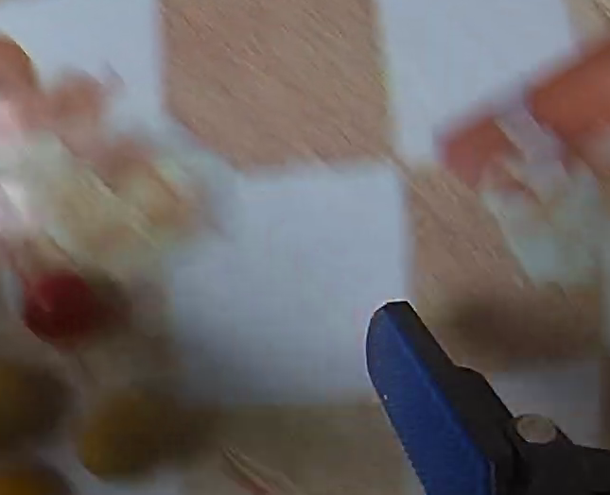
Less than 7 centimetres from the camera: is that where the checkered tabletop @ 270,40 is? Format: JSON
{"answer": false}

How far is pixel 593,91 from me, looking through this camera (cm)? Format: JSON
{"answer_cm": 16.8}

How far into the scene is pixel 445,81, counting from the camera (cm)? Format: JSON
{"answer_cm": 16.4}

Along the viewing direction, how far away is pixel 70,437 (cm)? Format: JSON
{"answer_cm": 15.7}

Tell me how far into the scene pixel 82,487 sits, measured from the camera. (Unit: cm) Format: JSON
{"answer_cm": 15.7}

